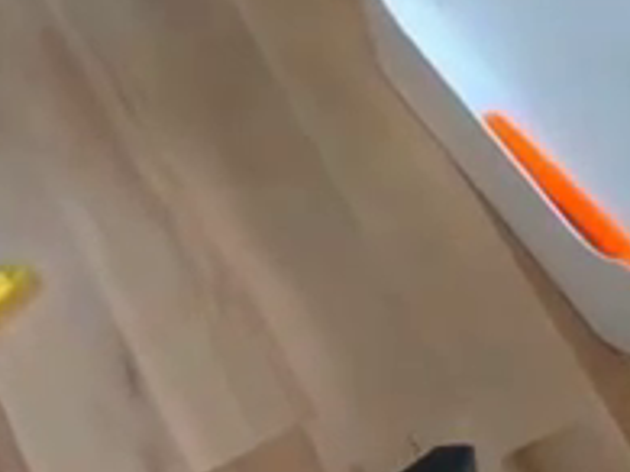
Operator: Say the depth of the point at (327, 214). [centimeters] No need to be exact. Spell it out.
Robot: forty centimetres
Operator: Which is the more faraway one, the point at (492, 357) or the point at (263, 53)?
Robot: the point at (263, 53)
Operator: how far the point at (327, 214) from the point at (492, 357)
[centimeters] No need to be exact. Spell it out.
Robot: eight centimetres
